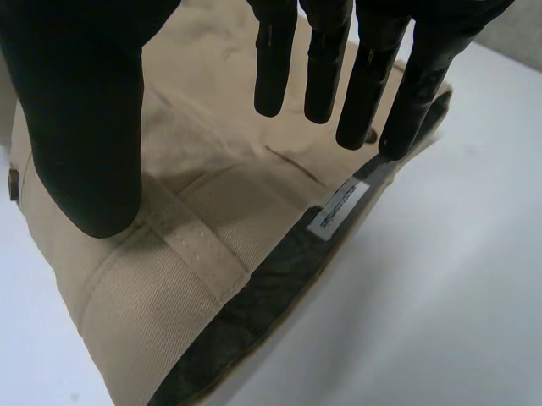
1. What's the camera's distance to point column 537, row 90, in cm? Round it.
The depth is 48 centimeters.
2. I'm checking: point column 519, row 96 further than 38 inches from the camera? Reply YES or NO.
NO.
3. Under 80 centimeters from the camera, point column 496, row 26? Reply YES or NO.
YES.
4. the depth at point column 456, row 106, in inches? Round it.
Depth: 16 inches.
